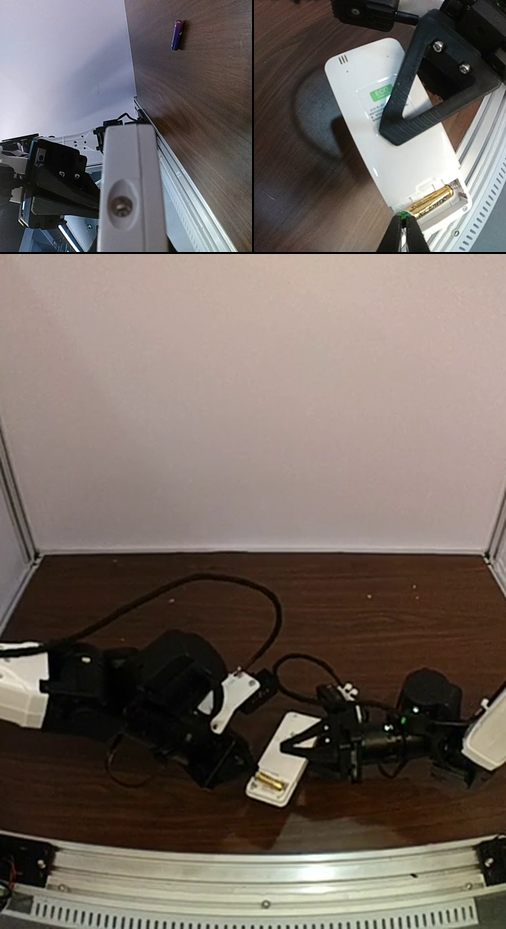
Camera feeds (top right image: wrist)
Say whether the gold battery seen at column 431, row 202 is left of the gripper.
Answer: No.
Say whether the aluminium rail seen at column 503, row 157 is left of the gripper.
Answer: No.
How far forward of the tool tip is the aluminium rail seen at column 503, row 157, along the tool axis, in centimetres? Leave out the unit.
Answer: 18
